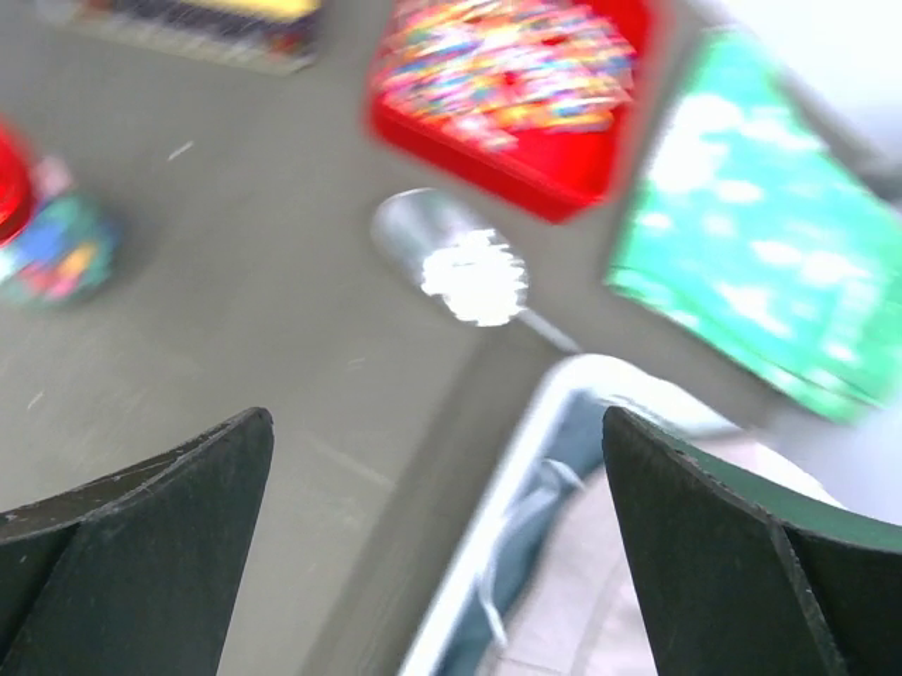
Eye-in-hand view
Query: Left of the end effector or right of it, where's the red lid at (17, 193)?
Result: left
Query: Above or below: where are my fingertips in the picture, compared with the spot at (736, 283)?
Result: below
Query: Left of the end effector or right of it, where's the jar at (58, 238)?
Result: left
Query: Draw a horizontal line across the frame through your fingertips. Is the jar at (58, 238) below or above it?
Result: above
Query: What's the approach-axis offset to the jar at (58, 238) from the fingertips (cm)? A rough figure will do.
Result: ~13 centimetres
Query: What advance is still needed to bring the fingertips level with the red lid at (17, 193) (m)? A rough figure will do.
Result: ~0.11 metres
